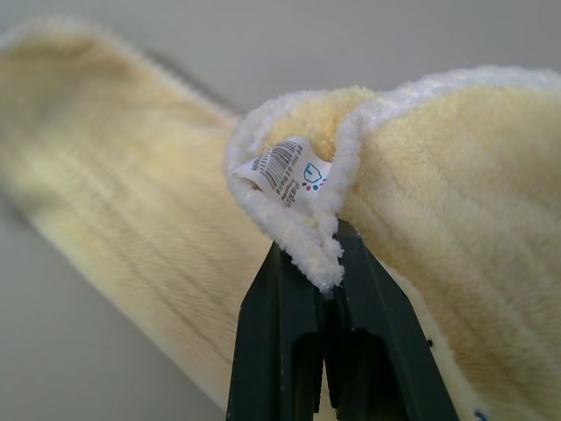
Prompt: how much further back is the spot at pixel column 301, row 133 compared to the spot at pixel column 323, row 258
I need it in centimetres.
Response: The additional distance from the camera to the spot at pixel column 301, row 133, beyond the spot at pixel column 323, row 258, is 3.9 centimetres.

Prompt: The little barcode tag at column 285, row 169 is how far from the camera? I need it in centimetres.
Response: Relative to the camera, the little barcode tag at column 285, row 169 sits at a depth of 9.0 centimetres.

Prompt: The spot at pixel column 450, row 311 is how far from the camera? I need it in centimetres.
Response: The camera sees the spot at pixel column 450, row 311 at a depth of 8.7 centimetres.

